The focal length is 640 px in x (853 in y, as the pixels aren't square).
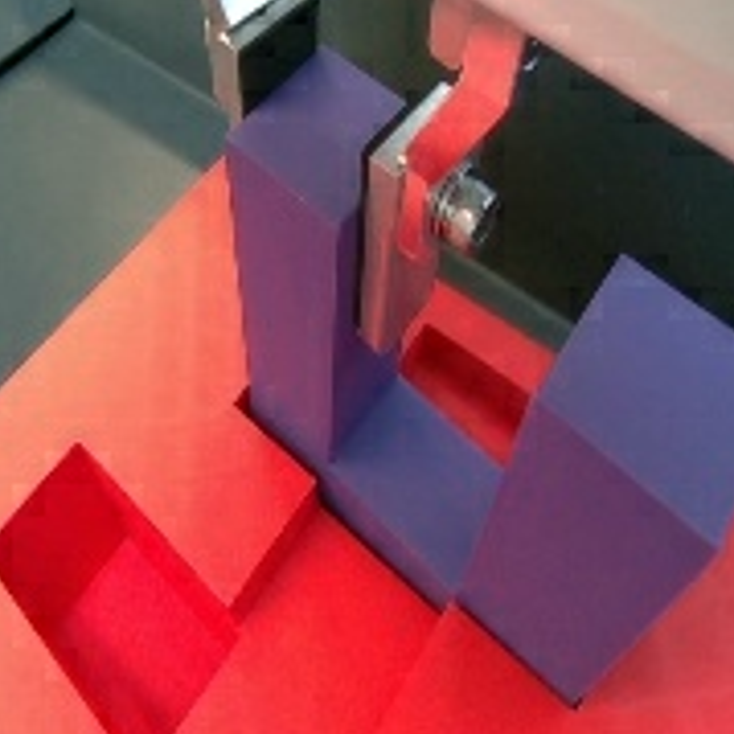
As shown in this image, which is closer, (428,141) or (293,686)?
(428,141)

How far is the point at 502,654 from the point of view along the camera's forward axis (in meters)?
0.147

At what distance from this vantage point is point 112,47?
373 millimetres

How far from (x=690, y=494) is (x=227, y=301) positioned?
5.44 inches

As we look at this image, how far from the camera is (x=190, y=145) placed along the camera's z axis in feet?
1.064

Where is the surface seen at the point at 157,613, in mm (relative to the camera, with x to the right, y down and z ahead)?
(-67, 59, 198)

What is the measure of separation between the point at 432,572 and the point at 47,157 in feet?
0.899

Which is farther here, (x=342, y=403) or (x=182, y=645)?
(x=182, y=645)

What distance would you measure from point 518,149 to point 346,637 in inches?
6.19

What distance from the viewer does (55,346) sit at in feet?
0.633

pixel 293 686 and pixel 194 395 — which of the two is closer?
pixel 293 686

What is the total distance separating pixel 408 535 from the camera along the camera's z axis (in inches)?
6.70

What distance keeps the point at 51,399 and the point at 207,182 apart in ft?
0.266

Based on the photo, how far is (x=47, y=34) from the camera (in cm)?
38.1

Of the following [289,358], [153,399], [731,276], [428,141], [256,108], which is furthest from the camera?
[731,276]

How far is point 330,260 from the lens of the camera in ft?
0.424

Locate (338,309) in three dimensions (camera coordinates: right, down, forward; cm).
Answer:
(-0.6, -0.9, 13.8)

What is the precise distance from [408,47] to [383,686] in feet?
0.593

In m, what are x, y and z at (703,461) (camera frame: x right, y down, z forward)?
(0.052, 0.011, 0.105)

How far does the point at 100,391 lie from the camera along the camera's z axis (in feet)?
0.604

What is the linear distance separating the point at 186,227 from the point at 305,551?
99 mm

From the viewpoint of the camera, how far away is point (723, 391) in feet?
0.365

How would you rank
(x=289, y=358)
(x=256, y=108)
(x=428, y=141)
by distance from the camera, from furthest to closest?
(x=289, y=358), (x=256, y=108), (x=428, y=141)
